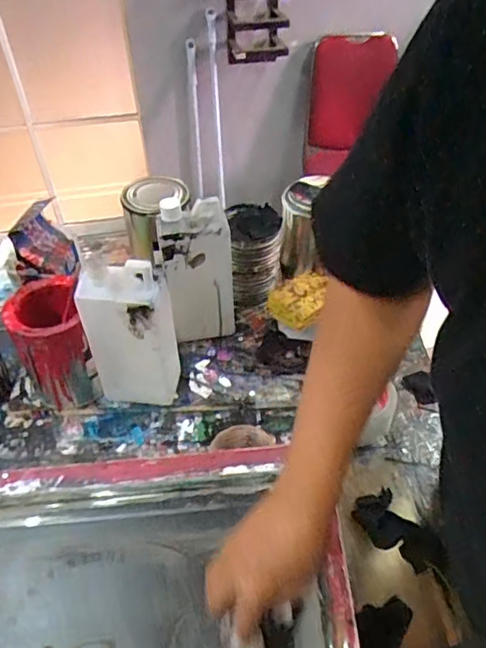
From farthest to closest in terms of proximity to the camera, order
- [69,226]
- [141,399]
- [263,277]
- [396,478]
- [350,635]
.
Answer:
[69,226] → [263,277] → [141,399] → [396,478] → [350,635]

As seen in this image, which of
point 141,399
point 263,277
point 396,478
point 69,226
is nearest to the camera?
point 396,478

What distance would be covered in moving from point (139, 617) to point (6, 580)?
152 mm

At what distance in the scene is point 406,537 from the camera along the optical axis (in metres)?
0.582

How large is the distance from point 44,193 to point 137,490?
2.257m

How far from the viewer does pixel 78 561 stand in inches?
22.07

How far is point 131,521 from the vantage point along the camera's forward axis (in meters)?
0.583

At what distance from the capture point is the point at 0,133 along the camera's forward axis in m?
2.107

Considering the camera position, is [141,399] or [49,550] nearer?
[49,550]

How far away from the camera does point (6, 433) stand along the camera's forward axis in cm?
71.1

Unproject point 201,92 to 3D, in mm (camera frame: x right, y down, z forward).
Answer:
(-164, -914, 2056)

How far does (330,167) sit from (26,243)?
1.589 m

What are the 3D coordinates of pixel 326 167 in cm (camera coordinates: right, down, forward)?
(33.4, -62.5, 206.8)

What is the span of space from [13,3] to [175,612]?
6.867ft

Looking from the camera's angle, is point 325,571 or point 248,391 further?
point 248,391

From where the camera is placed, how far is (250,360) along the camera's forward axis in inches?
30.50

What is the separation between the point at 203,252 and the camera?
0.709m

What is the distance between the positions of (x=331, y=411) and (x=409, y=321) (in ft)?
0.344

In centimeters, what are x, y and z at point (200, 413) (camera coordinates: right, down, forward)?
(-5.8, 12.1, 72.0)

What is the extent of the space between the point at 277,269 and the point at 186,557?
451 mm

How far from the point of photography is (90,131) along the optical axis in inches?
89.42

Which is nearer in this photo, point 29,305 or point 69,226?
point 29,305

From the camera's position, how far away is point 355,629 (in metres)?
0.459
